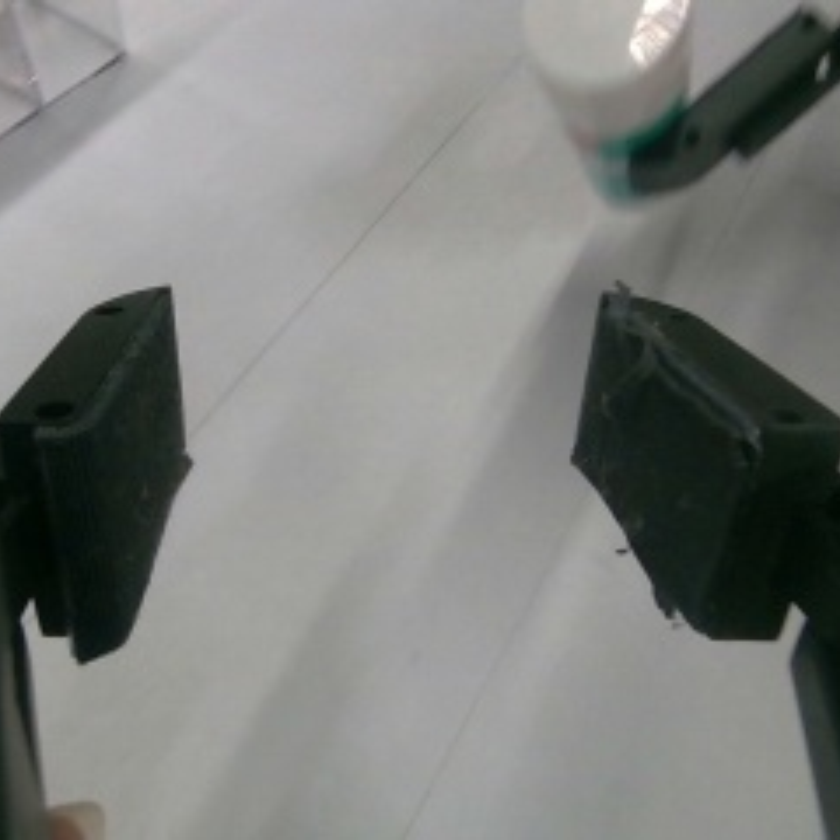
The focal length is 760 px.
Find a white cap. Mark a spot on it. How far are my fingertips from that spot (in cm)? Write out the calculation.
Where the fingertips would meet: at (366, 387), depth ≈ 10.8 cm
White cap: at (607, 43), depth ≈ 15.3 cm
Forward = object depth − fingertip depth = 15.3 − 10.8 = 4.5 cm
Right of the fingertips ≈ 5.1 cm
Down from the fingertips ≈ -7.2 cm
Straight-line distance = √(forward² + right² + down²) = √(4.5² + 5.1² + (-7.2)²) = 9.9 cm
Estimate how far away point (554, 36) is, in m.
0.157
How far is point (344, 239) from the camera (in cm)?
23.1
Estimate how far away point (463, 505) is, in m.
0.189
